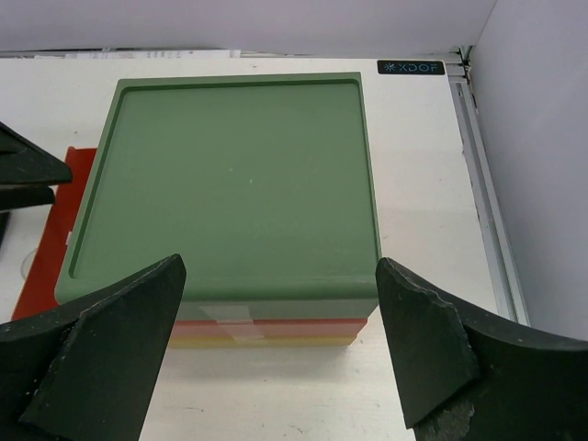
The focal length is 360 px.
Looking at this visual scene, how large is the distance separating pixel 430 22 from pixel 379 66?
0.360 feet

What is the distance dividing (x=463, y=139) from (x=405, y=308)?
51.4 cm

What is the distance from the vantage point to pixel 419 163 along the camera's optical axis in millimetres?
518

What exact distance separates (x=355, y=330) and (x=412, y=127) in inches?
14.31

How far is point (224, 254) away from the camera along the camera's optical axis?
8.83 inches

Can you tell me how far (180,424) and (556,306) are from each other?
440 mm

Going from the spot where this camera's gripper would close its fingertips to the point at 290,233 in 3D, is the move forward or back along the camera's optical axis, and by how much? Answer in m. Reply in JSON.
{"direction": "forward", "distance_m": 0.079}

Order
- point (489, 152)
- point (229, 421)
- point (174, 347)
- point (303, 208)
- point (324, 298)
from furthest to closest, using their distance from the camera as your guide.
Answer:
point (489, 152), point (174, 347), point (229, 421), point (303, 208), point (324, 298)

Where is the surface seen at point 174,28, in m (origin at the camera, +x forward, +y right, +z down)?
(0.629, -0.212, -0.348)

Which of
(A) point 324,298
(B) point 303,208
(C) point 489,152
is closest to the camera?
(A) point 324,298

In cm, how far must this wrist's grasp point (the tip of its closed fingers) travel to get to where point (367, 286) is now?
7.9

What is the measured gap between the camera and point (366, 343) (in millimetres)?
408

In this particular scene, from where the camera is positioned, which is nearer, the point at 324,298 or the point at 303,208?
the point at 324,298

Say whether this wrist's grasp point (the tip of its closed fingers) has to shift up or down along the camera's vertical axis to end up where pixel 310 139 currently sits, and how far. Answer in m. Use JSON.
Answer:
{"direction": "up", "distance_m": 0.080}

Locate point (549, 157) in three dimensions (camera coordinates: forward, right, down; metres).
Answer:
(0.428, 0.308, -0.082)

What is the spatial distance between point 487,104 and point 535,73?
118mm

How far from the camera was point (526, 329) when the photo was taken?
0.261 feet

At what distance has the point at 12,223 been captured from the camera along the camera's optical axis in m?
0.487

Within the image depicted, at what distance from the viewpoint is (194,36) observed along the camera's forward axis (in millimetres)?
640

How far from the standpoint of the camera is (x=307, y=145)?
0.259 metres

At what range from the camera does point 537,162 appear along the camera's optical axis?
0.450 m

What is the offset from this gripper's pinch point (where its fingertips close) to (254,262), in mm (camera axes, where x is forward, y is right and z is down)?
(72, -18, 6)

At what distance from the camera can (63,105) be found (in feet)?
1.929

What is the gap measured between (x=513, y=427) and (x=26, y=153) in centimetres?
30.2

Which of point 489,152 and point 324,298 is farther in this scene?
point 489,152

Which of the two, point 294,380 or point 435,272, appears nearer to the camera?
point 294,380

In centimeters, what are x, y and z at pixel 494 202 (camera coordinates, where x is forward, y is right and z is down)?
(50.6, 28.4, -3.3)
